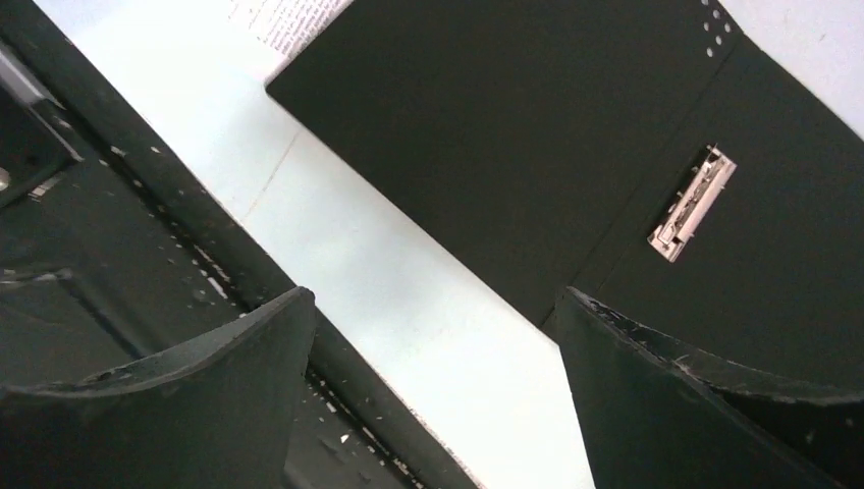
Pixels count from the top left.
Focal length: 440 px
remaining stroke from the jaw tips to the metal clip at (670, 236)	134 millimetres
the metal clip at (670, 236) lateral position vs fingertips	179 millimetres to the right
